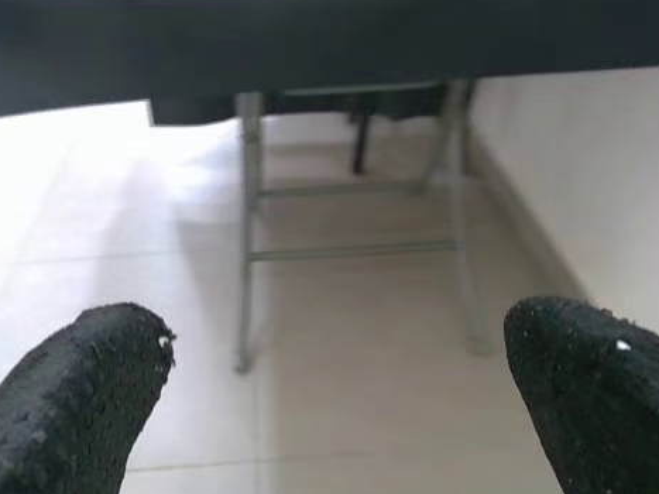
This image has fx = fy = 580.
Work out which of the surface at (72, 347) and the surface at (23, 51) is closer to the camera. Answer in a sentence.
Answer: The surface at (72, 347) is nearer the lens.
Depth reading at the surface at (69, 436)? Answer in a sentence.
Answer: It's roughly 2.5 inches from the lens.
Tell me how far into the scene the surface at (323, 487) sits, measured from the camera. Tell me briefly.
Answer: Roughly 34.6 inches from the viewpoint.
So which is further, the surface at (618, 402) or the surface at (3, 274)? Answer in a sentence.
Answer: My answer is the surface at (3, 274).
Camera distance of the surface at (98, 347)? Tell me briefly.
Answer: 3.0 inches or so.
